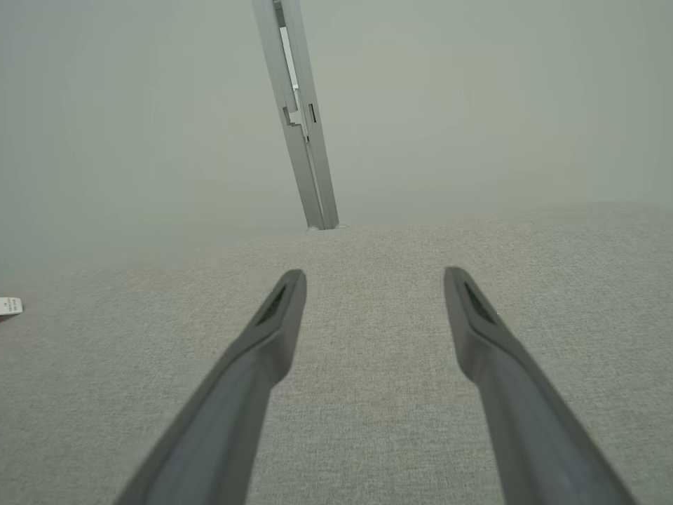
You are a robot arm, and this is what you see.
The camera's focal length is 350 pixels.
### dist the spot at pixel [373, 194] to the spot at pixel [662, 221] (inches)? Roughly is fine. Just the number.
20

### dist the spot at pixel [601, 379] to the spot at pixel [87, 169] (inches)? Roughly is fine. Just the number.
39

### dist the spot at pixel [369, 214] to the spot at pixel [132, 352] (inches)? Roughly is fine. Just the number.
22

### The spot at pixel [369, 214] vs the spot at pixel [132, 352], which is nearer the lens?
spot at pixel [132, 352]

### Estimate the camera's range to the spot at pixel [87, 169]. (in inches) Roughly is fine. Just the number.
32

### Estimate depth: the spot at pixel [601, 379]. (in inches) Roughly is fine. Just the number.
8

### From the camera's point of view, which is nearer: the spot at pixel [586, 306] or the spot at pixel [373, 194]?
spot at pixel [586, 306]

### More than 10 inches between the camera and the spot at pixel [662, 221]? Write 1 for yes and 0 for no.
1

